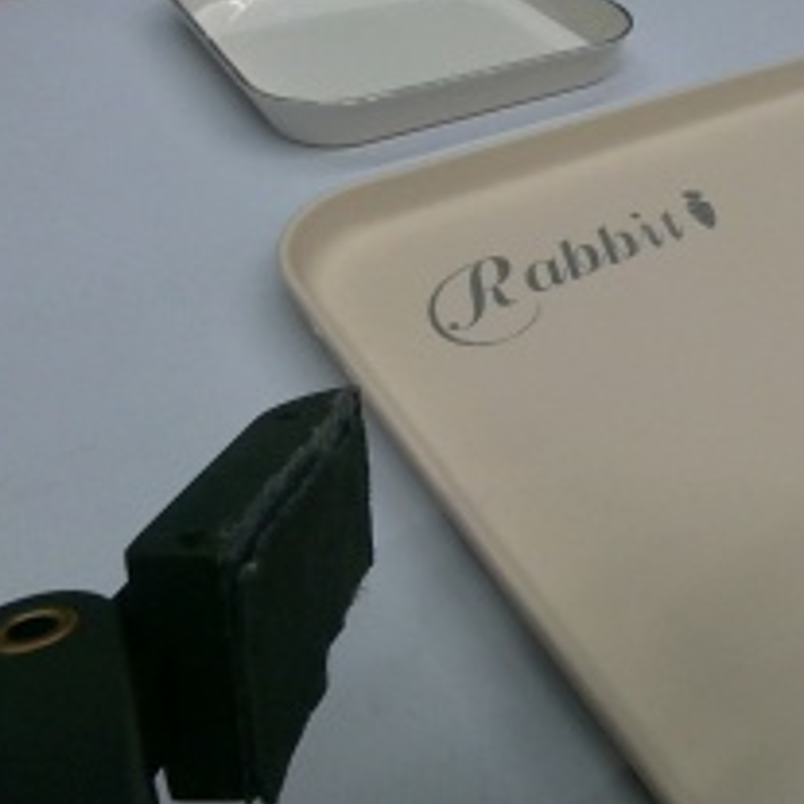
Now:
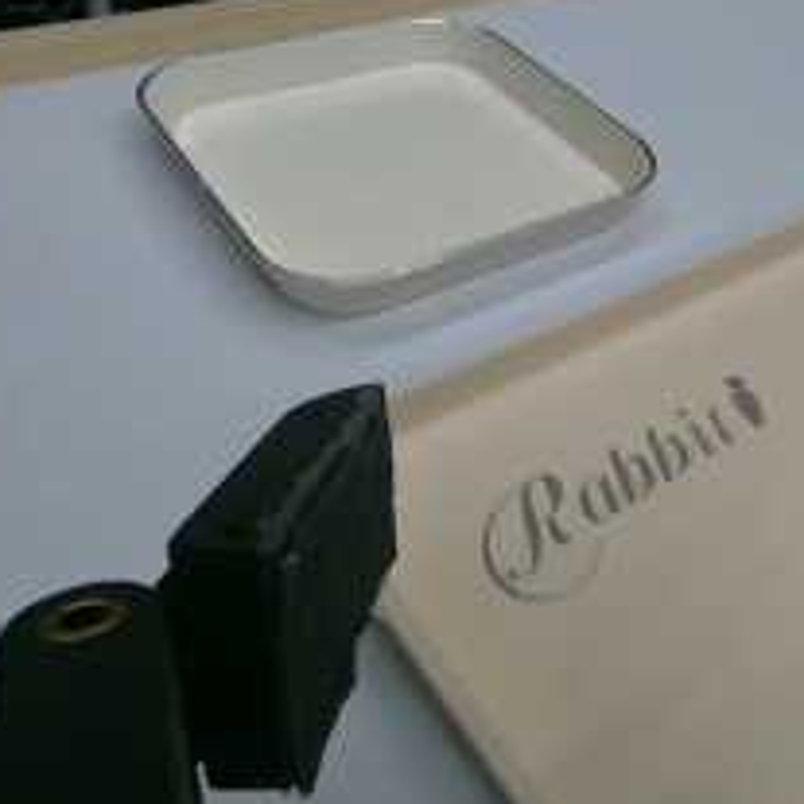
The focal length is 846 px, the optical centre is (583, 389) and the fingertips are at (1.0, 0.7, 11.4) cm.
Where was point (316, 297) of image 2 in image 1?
[304, 128]
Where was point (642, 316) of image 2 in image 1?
[604, 139]
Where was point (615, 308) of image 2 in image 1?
[575, 127]
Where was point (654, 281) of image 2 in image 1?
[614, 106]
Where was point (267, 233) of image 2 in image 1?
[260, 72]
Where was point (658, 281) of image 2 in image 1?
[618, 106]
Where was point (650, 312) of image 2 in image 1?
[612, 136]
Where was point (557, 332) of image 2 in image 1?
[516, 143]
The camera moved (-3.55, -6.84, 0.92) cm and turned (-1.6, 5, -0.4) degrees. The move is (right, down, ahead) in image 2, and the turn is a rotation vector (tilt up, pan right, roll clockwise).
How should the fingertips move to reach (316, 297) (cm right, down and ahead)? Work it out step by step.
Match in image 1: (304, 128)
Lens distortion: small
Without the rotation = (304, 128) rotated by (1.6, -5, 0.4) degrees = (218, 90)
Shift in y = 90 − 297 = -207 px
Pixels from centre = 90 − 389 = -299 px
Depth = (focal length × move down − pixels from centre × move ahead) ÷ shift = (846 × (-6.84) − (-299) × 0.92) ÷ (-207) = (-5786.64 − (-275.08)) ÷ (-207) = -5511.56 ÷ (-207) = 26.6 cm
Right of the camera = (x − centre x) × depth ÷ focal length = (316 − 583) × 26.6 ÷ 846 = -8.4 cm
Down from the camera = (y − centre y) × depth ÷ focal length = (297 − 389) × 26.6 ÷ 846 = -2.9 cm
Offset = (right, down, depth) − fingertips = (-8.4, -2.9, 26.6) − (1.0, 0.7, 11.4) = (-9.4, -3.6, 15.2) cm
Would the fingertips close on that exact spot? no
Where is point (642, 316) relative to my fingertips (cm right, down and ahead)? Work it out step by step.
Match in image 1: (604, 139)
Lens distortion: small
Without the rotation = (604, 139) rotated by (1.6, -5, 0.4) degrees = (532, 113)
Shift in y = 113 − 316 = -203 px
Pixels from centre = 113 − 389 = -276 px
Depth = (focal length × move down − pixels from centre × move ahead) ÷ shift = (846 × (-6.84) − (-276) × 0.92) ÷ (-203) = (-5786.64 − (-253.92)) ÷ (-203) = -5532.72 ÷ (-203) = 27.3 cm
Right of the camera = (x − centre x) × depth ÷ focal length = (642 − 583) × 27.3 ÷ 846 = 1.9 cm
Down from the camera = (y − centre y) × depth ÷ focal length = (316 − 389) × 27.3 ÷ 846 = -2.4 cm
Offset = (right, down, depth) − fingertips = (1.9, -2.4, 27.3) − (1.0, 0.7, 11.4) = (0.9, -3.1, 15.9) cm
Would the fingertips close on that exact spot? no
